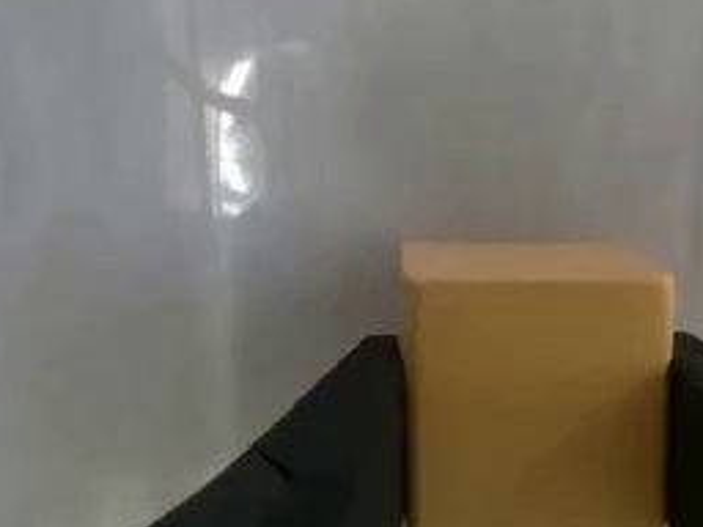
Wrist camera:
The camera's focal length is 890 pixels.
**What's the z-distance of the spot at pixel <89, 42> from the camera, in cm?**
12.0cm

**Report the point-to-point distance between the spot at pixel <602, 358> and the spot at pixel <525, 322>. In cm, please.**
0.9cm

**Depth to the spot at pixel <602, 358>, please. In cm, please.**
9.2cm

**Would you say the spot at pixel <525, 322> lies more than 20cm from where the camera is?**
no

